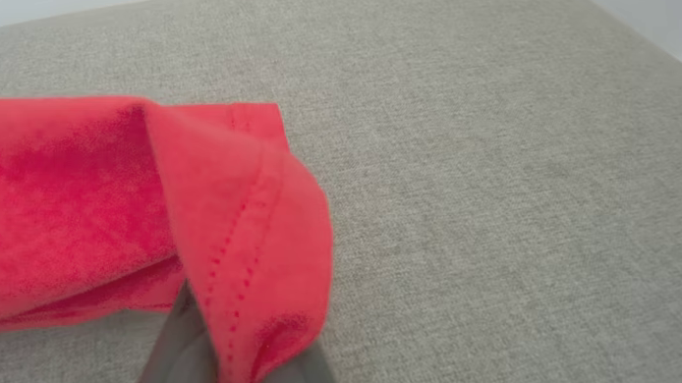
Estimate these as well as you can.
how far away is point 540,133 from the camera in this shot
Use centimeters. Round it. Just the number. 21
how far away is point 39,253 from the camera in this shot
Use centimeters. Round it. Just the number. 10
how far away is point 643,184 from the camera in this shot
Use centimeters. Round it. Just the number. 20
